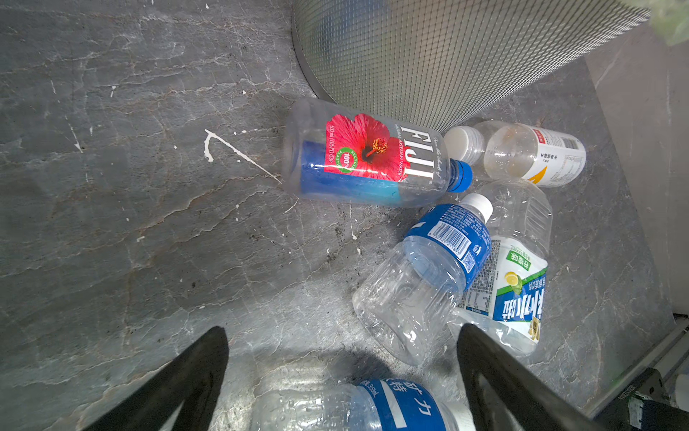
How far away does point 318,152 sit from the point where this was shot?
Around 15.4 cm.
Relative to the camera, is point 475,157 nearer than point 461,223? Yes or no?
No.
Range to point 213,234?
I'd estimate 17.9 cm.
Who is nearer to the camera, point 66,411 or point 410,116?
Point 66,411 is nearer.
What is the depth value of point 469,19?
It's 13.4 cm away.
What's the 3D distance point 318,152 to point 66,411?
I get 19.7 cm.
